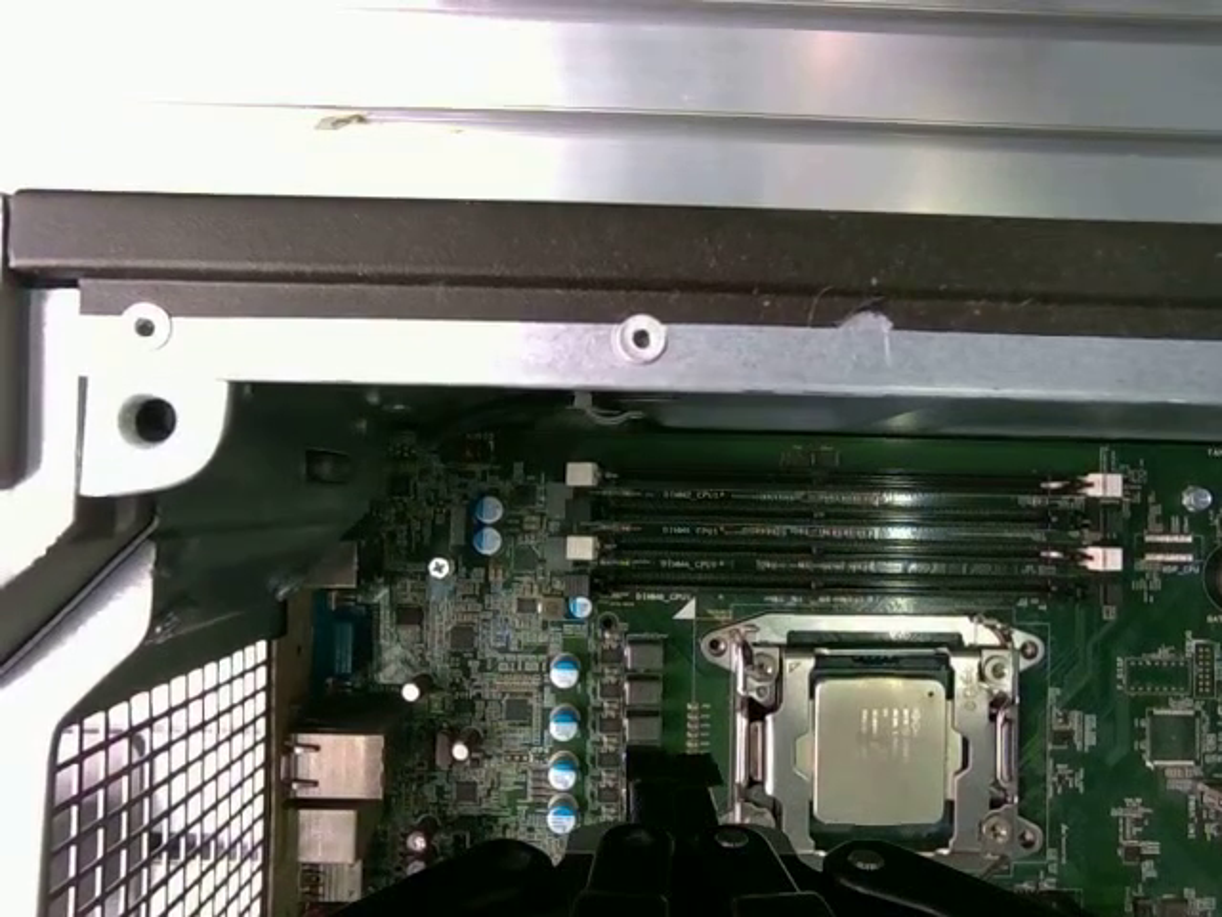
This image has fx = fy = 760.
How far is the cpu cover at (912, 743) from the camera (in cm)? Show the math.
True span ≈ 8.5 cm
Edge pixels: (731, 742), (1019, 745)
Span in pixels = √((1019 − 731)² + (745 − 742)²) = 288 px
Distance from the camera = focal length × true span ÷ span in pixels = 760 × 8.5 ÷ 288 = 22.4 cm
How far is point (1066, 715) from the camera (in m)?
0.225
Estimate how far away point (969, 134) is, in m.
0.259
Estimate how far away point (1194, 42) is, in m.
0.258
